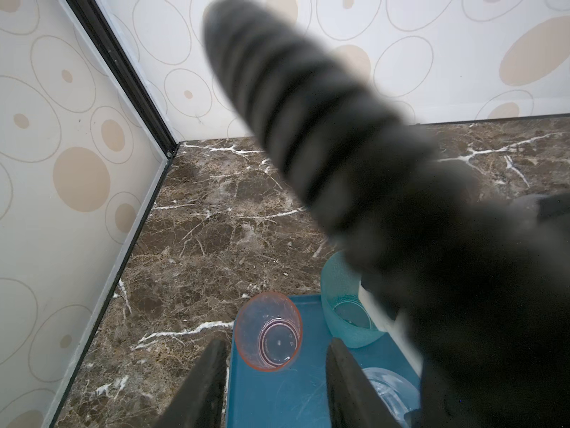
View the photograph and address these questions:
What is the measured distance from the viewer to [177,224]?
45.3cm

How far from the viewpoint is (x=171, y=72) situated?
496 mm

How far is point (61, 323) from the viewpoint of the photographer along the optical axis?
0.367 meters

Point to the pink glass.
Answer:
[269, 331]

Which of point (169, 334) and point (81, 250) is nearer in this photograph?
point (169, 334)

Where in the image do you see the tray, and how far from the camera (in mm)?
(269, 400), 285 mm

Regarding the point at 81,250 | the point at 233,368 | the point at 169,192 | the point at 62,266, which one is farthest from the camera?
the point at 169,192

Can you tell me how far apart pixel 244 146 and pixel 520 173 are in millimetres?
518

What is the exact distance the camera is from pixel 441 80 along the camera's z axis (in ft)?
1.595

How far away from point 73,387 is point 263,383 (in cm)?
26.9

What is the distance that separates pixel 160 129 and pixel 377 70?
49.9 cm

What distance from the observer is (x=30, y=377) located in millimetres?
324

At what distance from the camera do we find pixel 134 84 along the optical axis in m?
0.490

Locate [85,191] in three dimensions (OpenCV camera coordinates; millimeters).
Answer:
(-355, -38, 412)

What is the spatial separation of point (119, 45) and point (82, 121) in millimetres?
160

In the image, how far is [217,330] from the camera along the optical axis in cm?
34.1

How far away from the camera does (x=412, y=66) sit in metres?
0.471

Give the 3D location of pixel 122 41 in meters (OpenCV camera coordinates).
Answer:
(-0.316, -0.312, 0.453)

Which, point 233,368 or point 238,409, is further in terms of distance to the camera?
point 233,368
